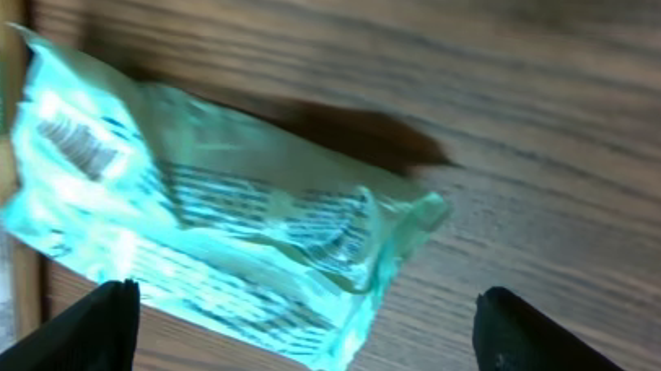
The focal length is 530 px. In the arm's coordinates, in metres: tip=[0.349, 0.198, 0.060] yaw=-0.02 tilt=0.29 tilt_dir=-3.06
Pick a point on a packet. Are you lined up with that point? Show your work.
Packet: pixel (179, 199)
Spot straight below the gripper: (365, 161)
Error right in the picture ≈ -0.048 m
Error up in the picture ≈ -0.011 m
Picture right, in the arm's axes = (cos(yaw), sin(yaw)) = (cos(-0.02), sin(-0.02)) = (1.000, -0.020)
Picture up, in the arm's axes = (-sin(yaw), cos(yaw)) = (0.020, 1.000)
Move = error right · picture right + error up · picture up = -0.048 · (1.000, -0.020) + (-0.011) · (0.020, 1.000) = (-0.048, -0.010) m
Target = tip + move = (0.349, 0.198) + (-0.048, -0.010) = (0.301, 0.188) m
Distance to move = √((-0.048)² + (-0.010)²) = 0.049 m
Lined up (within 0.02 m)? 0.049 ≥ 0.02, so no
